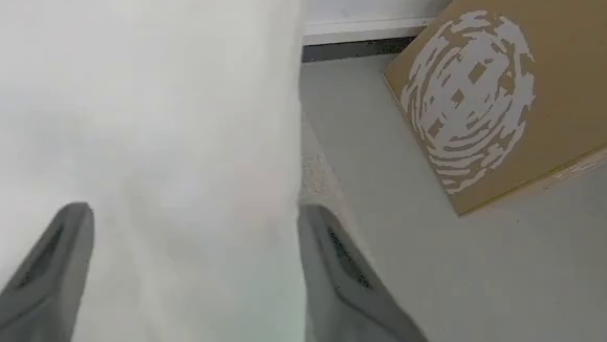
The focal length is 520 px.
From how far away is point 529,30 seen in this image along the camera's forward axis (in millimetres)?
624

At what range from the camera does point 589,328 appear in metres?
0.771

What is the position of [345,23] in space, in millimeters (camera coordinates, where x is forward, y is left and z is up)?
(719, -53, 199)

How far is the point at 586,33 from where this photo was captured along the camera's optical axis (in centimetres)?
58.0

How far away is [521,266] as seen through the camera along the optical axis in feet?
2.498

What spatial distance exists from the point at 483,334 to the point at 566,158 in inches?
9.08

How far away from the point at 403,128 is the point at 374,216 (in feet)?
0.510

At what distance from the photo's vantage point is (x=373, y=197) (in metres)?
0.701

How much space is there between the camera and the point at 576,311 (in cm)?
77.3

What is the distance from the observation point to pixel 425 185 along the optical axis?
29.47 inches

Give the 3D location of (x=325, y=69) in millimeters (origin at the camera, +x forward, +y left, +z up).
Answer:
(759, -27, 144)

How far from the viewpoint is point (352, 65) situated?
0.786 metres

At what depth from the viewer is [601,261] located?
83.0 cm

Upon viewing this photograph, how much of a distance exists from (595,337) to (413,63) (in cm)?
43.2

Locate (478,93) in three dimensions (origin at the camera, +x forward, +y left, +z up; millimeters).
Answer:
(688, -208, 95)
